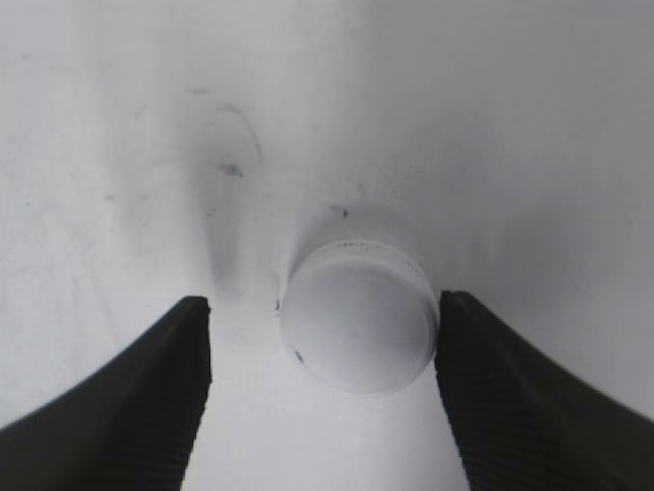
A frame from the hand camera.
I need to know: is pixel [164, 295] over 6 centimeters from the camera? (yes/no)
yes
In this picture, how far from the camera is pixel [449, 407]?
approx. 11.2 centimeters
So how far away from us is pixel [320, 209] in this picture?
approx. 12.5 centimeters
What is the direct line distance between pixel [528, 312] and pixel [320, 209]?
approx. 5.8 centimeters
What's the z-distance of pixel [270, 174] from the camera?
approx. 12.4 centimeters
